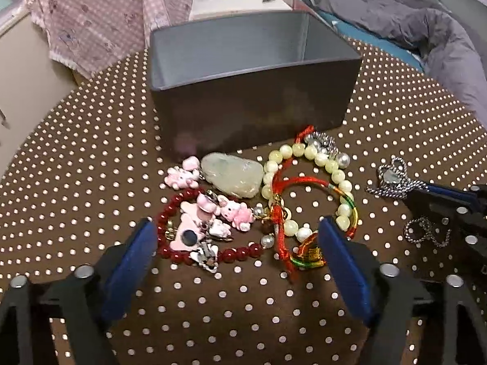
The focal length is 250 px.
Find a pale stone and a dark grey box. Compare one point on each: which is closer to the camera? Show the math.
Pale stone: pixel (234, 175), depth ~ 16.5 cm
Dark grey box: pixel (241, 81), depth ~ 14.0 cm
Compare the depths: 14.0 < 16.5
Closer: dark grey box
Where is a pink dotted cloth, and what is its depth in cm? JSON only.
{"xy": [98, 11], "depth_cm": 71.0}
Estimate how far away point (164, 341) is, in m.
0.104
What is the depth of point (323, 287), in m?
0.123
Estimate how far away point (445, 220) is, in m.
0.112
